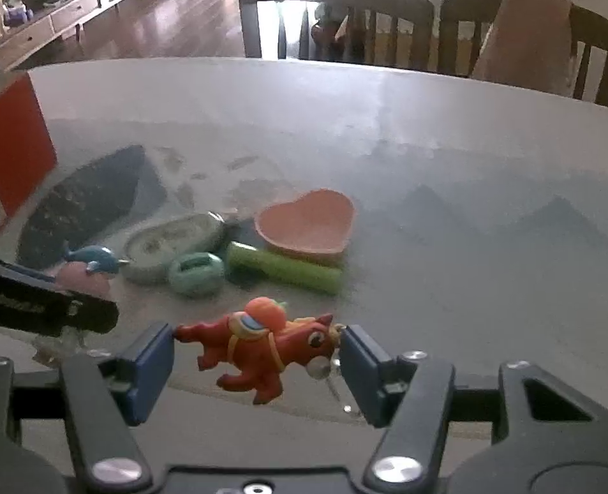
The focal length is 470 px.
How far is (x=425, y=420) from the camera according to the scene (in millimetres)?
74

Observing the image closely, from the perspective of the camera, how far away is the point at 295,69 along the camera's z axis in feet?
1.933

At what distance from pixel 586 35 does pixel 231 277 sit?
3.173 feet

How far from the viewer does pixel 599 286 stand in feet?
1.064

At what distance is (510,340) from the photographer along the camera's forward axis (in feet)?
0.971

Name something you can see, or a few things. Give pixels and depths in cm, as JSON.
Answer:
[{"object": "orange horse", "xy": [262, 346], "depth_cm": 13.8}]

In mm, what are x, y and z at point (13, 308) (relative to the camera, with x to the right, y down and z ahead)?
(-106, 24, 151)

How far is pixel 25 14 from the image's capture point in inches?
91.50

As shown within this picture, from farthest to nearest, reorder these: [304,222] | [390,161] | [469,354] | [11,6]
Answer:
[11,6]
[390,161]
[304,222]
[469,354]

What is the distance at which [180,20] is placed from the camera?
3082 millimetres

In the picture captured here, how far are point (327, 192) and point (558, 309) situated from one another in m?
0.199

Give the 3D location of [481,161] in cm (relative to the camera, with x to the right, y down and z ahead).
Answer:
(17.5, -8.1, 43.9)

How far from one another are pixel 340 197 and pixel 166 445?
21.9cm

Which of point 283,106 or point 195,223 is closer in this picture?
point 195,223

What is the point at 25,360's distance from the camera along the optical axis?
28.2 cm

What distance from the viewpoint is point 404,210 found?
1.281 feet

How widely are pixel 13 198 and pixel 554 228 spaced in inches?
19.46

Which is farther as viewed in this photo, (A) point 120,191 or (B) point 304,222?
(A) point 120,191
